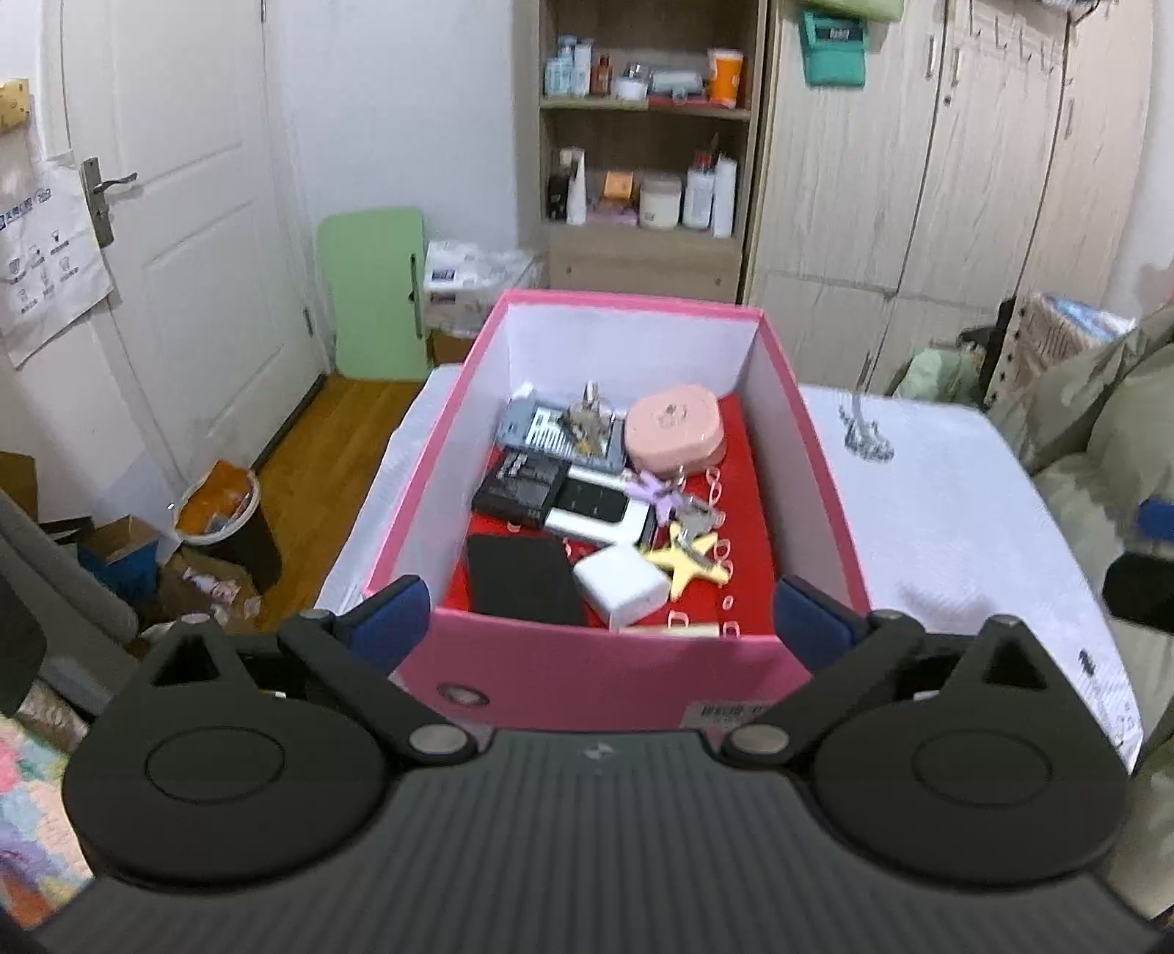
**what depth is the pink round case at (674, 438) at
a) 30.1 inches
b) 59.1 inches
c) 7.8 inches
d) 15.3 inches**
d) 15.3 inches

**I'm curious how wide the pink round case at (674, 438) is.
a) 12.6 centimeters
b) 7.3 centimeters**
b) 7.3 centimeters

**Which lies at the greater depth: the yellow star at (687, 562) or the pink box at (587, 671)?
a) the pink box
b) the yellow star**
b) the yellow star

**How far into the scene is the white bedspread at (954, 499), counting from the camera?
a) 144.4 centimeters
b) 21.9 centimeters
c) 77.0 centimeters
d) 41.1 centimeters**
d) 41.1 centimeters

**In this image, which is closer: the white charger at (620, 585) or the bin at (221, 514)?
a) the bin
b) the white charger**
b) the white charger

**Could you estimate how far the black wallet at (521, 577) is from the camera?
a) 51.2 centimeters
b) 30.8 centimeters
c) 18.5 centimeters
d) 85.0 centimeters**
b) 30.8 centimeters

